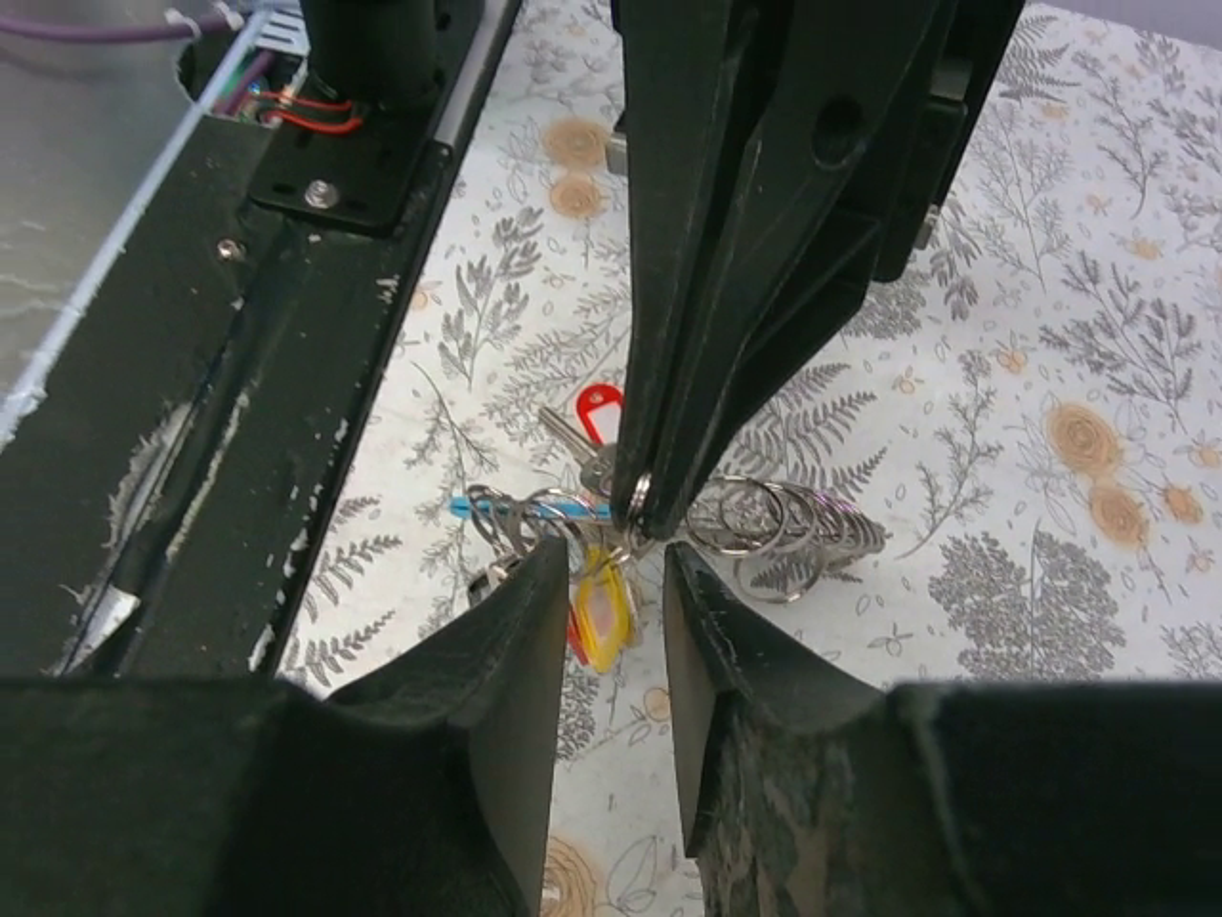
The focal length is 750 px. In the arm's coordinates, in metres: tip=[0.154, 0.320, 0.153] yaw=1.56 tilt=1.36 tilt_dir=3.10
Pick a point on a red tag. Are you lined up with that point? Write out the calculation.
Red tag: at (600, 402)
Where the gripper would land if lowered straight down: (558, 696)
Gap right in the picture ≈ 0.014 m
Gap up in the picture ≈ 0.128 m
Picture right, in the arm's axes = (cos(yaw), sin(yaw)) = (cos(1.56), sin(1.56)) = (0.011, 1.000)
Picture up, in the arm's axes = (-sin(yaw), cos(yaw)) = (-1.000, 0.011)
Move = gap right × picture right + gap up × picture up = 0.014 × (0.011, 1.000) + 0.128 × (-1.000, 0.011) = (-0.128, 0.015) m
Goal = tip + move = (0.154, 0.320) + (-0.128, 0.015) = (0.026, 0.335) m
Length of the move = √((-0.128)² + 0.015²) = 0.129 m
Lined up (within 0.02 m)? 0.129 ≥ 0.02, so no
